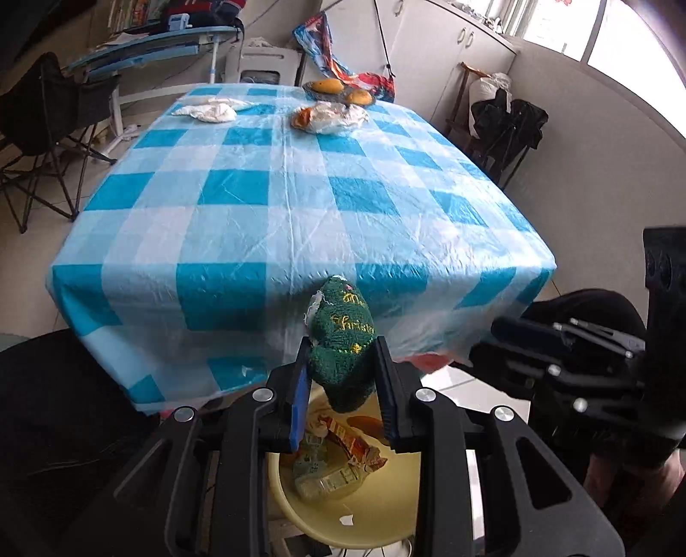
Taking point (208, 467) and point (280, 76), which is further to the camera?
point (280, 76)

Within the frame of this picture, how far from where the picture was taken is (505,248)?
22.6cm

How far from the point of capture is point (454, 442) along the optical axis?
0.054 metres

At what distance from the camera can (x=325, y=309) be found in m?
0.122

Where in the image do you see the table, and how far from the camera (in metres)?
(301,206), 0.189 metres

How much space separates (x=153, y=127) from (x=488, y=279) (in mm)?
415

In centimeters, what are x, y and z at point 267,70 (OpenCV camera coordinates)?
(-35.1, -98.7, 93.0)

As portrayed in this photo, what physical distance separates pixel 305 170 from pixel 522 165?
4.638 feet

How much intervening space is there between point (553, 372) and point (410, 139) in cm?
38.0

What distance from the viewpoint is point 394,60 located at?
3.250 ft

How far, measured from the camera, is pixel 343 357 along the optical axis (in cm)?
10.6

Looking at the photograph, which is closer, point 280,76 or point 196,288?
point 196,288

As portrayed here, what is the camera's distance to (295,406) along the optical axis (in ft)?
0.242

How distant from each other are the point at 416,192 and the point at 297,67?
3.966 feet

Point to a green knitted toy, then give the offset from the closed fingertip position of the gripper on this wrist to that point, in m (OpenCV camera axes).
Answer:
(343,343), offset (0.001, -0.007, -0.021)

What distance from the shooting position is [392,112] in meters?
0.454

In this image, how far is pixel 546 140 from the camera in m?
0.936

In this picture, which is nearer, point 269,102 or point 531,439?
point 531,439

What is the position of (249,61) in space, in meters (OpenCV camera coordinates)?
(-0.430, -1.008, 0.863)
